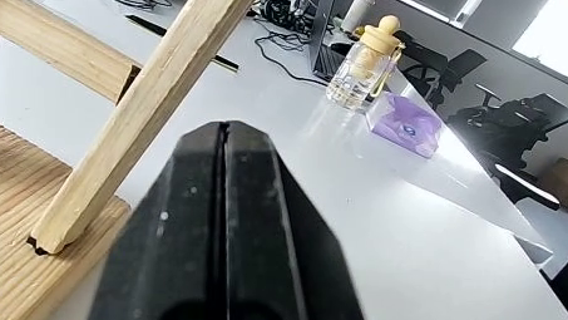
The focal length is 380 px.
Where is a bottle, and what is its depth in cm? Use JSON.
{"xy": [361, 75], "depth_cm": 73.8}
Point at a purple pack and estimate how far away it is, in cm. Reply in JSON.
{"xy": [394, 118], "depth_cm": 69.3}
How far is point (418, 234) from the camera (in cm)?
44.8
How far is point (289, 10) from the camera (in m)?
1.156
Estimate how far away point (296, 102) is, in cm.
66.3
